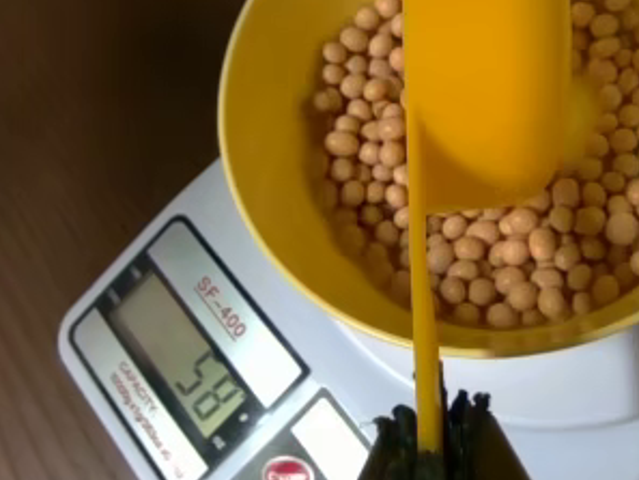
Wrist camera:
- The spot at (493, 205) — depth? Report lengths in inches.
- 5.3in
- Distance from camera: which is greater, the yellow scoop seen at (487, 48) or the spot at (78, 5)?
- The spot at (78, 5)
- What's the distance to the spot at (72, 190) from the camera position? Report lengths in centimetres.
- 27.0cm
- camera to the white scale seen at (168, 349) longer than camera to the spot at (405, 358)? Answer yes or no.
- Yes
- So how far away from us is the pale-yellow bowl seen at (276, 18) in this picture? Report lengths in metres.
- 0.166m
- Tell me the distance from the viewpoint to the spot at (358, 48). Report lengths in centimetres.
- 17.7cm
